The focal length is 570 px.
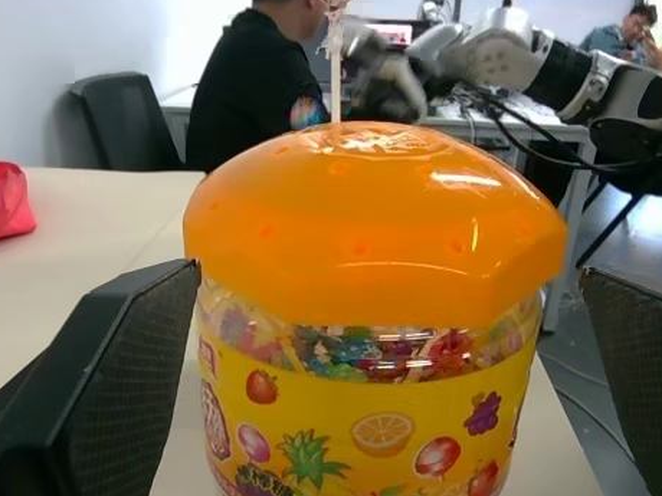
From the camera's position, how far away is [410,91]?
474 millimetres

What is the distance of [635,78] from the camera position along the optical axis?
45.2cm

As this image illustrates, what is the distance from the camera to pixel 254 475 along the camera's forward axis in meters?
0.186

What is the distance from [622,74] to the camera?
457 millimetres

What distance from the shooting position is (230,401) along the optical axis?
18.1cm

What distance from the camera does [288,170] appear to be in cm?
17.7

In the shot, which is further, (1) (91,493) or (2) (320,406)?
(2) (320,406)

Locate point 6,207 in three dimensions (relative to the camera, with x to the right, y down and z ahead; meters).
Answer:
(-0.355, -0.044, 0.627)

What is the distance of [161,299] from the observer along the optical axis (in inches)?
3.26

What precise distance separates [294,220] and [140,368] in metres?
0.092

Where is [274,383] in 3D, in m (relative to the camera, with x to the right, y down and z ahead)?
(-0.017, 0.040, 0.168)

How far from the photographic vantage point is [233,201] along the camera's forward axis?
0.566 feet

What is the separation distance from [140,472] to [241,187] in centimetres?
11.4

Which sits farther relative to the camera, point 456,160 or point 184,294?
point 456,160

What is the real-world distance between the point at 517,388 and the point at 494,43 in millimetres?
363

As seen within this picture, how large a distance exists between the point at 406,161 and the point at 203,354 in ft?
0.301

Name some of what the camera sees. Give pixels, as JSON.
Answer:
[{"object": "seated person", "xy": [272, 45]}]

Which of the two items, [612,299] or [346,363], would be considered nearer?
[612,299]
